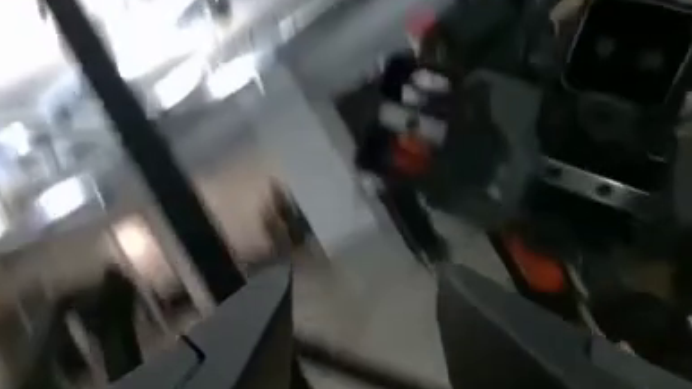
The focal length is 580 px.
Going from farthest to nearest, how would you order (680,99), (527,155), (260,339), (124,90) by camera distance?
1. (124,90)
2. (680,99)
3. (527,155)
4. (260,339)

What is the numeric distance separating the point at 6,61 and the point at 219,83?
1.816 meters

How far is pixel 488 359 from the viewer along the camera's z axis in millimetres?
85

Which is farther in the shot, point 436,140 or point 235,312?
point 436,140

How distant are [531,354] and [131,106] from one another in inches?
24.16

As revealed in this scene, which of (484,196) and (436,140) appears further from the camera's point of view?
(436,140)

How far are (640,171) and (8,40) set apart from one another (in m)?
3.478

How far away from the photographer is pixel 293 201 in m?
4.814

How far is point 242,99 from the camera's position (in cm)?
485.2

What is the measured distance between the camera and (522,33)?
31.4 cm

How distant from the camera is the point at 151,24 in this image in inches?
158.65

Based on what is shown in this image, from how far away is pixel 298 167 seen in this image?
4.815m

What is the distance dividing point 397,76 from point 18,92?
3.696 meters

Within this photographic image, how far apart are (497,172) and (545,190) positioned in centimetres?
3.6

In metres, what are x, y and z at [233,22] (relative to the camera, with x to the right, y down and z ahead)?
(-0.871, -1.331, 4.423)

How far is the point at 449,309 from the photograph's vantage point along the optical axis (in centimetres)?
10.1

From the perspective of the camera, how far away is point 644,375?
67 millimetres

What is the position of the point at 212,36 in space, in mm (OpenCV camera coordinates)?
(-1037, -1221, 4414)

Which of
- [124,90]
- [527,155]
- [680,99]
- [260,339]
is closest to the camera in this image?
[260,339]

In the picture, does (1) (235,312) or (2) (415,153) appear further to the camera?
(2) (415,153)

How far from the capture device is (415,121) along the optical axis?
0.858 ft

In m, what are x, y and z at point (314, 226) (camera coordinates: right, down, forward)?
(-0.268, 0.265, 4.811)

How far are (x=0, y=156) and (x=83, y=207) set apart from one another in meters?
0.584
